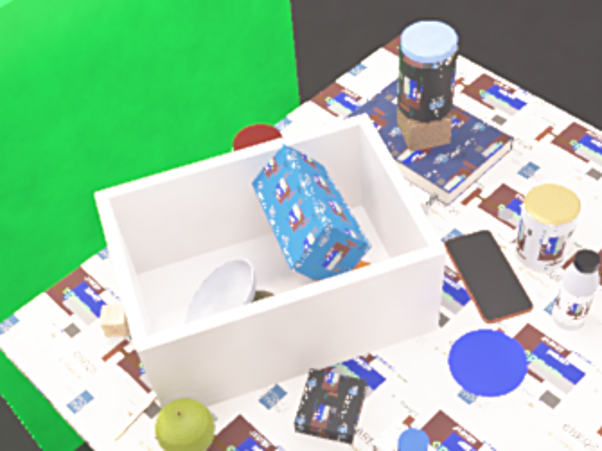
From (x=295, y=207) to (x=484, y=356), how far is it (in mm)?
317

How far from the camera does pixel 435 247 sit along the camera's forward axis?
3.338ft

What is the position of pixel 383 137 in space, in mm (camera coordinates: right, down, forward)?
(130, -137, 1347)

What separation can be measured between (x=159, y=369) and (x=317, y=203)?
0.272 m

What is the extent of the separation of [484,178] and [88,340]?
2.089 ft

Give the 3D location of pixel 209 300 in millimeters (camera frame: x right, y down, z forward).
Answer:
(-129, 107, 1191)

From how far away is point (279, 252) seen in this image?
124.4 cm

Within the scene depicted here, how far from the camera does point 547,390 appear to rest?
42.11 inches

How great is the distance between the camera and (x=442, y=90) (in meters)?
1.239

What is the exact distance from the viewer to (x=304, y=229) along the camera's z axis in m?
1.024

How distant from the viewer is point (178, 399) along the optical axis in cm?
103.4

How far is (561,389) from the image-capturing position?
1.070 meters

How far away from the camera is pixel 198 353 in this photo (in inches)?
39.18

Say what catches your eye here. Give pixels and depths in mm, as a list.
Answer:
- can [547,227]: 1114 mm
- block [114,320]: 1150 mm
